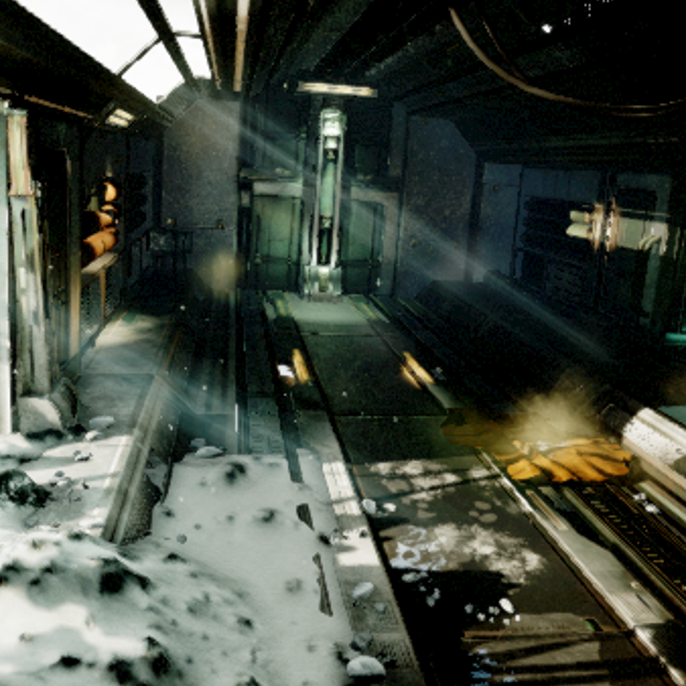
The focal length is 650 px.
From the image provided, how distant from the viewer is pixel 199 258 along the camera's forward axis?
45.5 feet

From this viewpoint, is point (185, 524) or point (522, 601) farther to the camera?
point (185, 524)

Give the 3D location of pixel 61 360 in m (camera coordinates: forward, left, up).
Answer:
(6.48, 2.82, -0.15)

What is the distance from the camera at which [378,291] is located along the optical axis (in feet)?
48.4

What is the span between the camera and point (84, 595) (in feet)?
11.6

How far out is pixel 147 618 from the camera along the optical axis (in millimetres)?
3611

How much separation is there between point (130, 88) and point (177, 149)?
6.14 metres

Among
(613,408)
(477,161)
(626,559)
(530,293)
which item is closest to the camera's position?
(626,559)

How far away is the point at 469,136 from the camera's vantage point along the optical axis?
13.7 metres

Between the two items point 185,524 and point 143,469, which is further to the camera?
point 143,469

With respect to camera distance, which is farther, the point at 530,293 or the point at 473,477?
the point at 530,293

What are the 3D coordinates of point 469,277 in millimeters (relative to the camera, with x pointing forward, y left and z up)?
(15016, -2918, 1581)

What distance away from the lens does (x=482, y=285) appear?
14647 millimetres

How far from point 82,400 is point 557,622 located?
176 inches

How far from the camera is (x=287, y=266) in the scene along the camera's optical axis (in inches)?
562

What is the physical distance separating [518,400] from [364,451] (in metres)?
2.82

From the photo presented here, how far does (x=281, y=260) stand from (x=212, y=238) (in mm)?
1580

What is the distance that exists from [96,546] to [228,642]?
35.9 inches

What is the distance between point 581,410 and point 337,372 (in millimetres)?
3192

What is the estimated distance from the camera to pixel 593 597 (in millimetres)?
4822

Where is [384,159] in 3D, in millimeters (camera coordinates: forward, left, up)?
(13966, -910, 4081)

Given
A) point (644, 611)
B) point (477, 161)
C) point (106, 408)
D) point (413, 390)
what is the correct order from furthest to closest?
1. point (477, 161)
2. point (413, 390)
3. point (106, 408)
4. point (644, 611)

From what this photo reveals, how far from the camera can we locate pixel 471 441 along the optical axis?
709 centimetres
